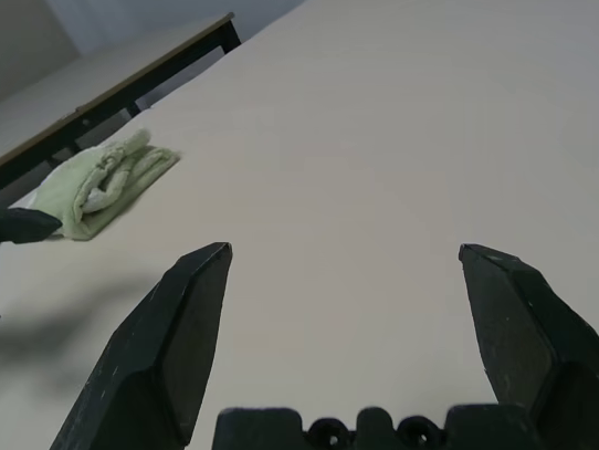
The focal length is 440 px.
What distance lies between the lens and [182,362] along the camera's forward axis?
87mm

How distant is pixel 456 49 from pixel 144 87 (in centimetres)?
88.8

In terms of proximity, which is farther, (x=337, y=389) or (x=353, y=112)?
(x=353, y=112)

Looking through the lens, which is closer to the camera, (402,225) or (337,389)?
(337,389)

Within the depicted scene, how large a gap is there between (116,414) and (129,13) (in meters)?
2.02

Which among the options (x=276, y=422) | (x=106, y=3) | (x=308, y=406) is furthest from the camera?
(x=106, y=3)

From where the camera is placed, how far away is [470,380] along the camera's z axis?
21.0 cm

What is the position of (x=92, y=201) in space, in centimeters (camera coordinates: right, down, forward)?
(-22.9, -2.6, 47.8)

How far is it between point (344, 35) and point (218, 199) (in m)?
0.49

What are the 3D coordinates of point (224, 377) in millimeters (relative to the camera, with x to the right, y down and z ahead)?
(-44, 91, 258)

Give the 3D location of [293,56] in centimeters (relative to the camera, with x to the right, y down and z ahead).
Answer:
(-1.1, -30.7, 79.2)

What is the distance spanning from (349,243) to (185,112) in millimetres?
521

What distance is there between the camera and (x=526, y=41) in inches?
19.96

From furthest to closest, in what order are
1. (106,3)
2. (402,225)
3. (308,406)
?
(106,3), (402,225), (308,406)

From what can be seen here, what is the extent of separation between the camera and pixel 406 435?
65 mm

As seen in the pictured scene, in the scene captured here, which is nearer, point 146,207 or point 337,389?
point 337,389

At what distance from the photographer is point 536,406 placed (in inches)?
3.14

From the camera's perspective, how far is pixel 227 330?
0.944ft

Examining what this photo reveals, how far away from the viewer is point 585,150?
317mm

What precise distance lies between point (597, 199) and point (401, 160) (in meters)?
0.16

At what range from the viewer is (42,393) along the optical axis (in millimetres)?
305

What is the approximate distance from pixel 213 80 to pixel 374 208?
617mm

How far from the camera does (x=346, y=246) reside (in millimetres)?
321
